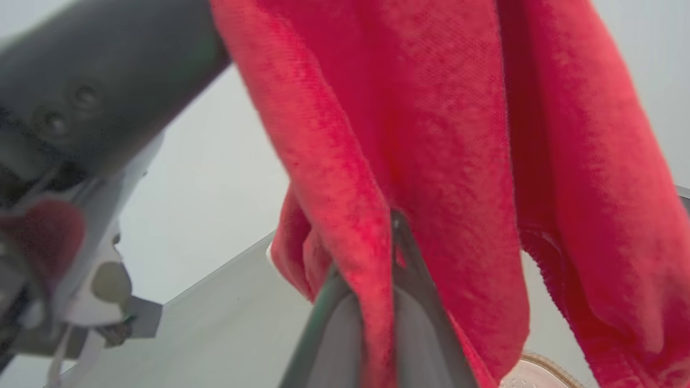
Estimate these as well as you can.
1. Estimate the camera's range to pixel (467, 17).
7.4 centimetres
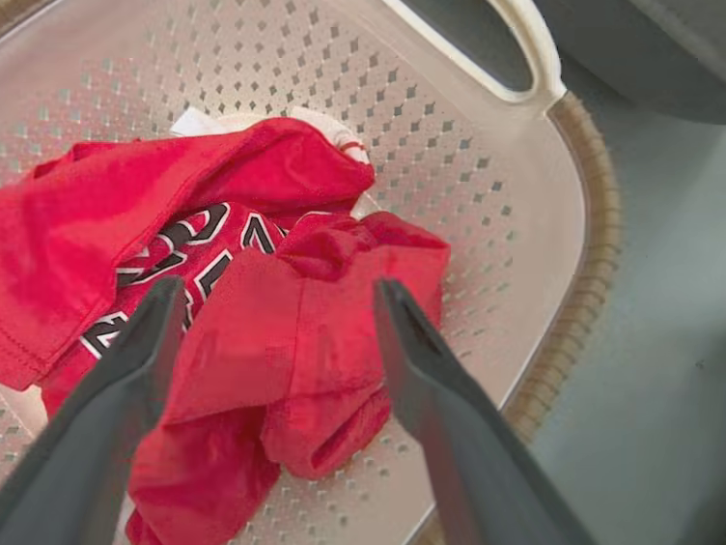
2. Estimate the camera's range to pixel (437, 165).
26.2 centimetres
